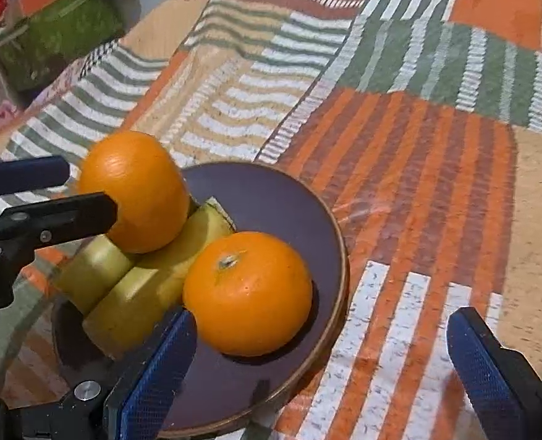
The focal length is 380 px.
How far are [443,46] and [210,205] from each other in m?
0.28

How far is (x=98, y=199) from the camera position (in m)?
0.15

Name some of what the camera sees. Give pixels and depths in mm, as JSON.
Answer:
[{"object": "striped cloth", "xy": [454, 207], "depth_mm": 218}]

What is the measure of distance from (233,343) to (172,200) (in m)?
0.08

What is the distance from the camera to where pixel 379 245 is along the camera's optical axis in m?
0.21

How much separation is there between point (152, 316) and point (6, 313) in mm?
161

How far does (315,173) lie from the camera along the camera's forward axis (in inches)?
10.46

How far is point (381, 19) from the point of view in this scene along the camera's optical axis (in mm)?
377

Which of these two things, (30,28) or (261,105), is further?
(30,28)

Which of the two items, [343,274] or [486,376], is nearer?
[486,376]

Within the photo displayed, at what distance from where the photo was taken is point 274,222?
0.780 feet

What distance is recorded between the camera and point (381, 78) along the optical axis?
0.34m

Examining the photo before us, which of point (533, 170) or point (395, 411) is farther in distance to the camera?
point (533, 170)

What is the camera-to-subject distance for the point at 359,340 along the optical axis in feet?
0.60

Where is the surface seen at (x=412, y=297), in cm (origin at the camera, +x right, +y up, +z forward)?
(7.4, -4.1, 18.9)

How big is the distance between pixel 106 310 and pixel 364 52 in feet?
1.10

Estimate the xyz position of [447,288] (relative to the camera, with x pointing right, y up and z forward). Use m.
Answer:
(0.094, -0.038, 0.187)

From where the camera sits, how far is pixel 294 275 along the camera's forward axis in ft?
0.57
